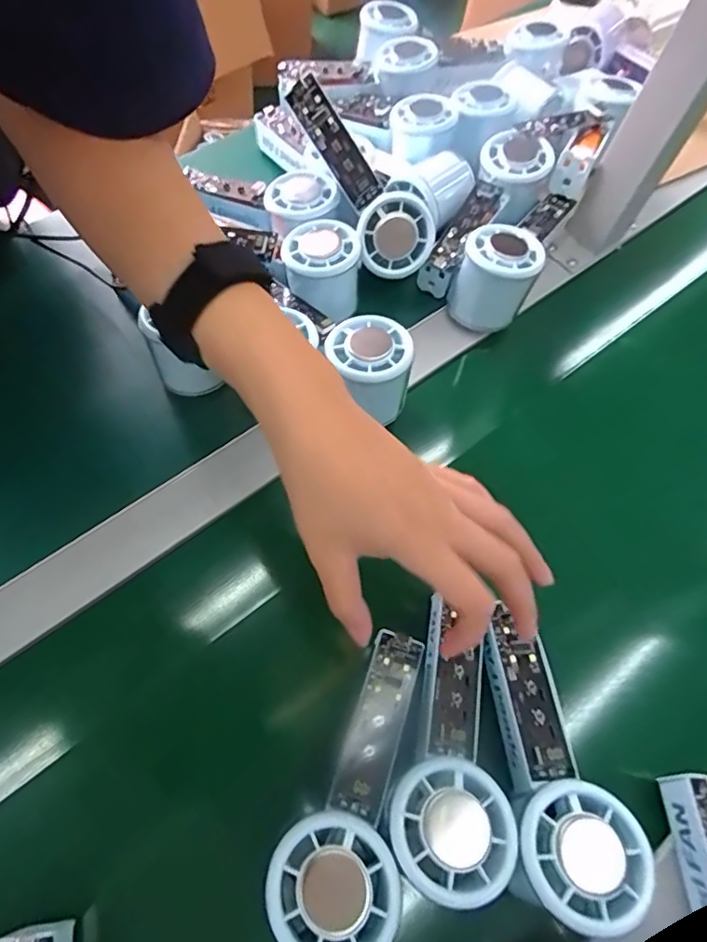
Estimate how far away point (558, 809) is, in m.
0.261
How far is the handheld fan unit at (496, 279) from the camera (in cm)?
41.7
